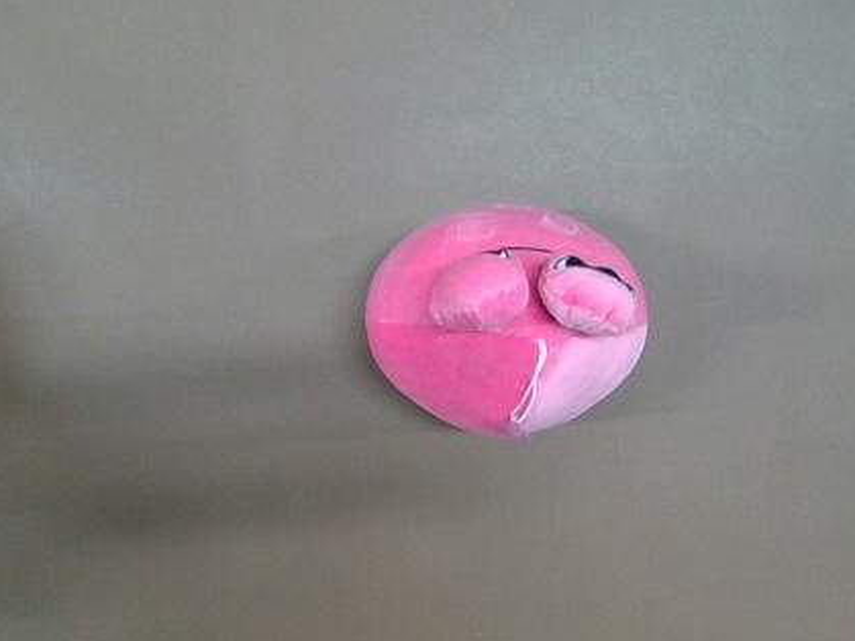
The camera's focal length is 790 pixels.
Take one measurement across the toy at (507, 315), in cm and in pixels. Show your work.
Actual size ≈ 14.5 cm
Edges: (507, 207), (507, 435)
Size in the image = 435 − 207 = 228 px
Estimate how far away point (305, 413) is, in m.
0.629
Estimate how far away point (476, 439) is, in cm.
63.2
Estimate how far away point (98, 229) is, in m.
0.596
